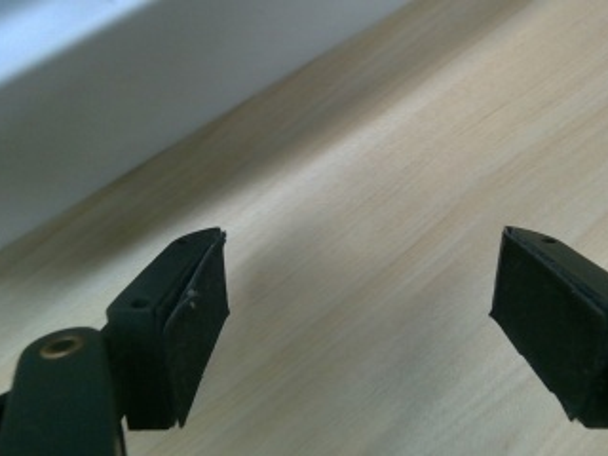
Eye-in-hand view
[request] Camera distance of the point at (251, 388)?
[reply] 136 millimeters.
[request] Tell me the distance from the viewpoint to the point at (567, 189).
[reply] Depth: 152 millimeters.
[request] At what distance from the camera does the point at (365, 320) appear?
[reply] Close to 141 millimeters.
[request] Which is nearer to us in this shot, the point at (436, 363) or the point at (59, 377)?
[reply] That would be the point at (59, 377).
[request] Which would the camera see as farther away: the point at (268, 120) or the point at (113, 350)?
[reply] The point at (268, 120) is further.
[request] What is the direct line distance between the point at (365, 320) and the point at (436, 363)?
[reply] They're about 30 millimeters apart.
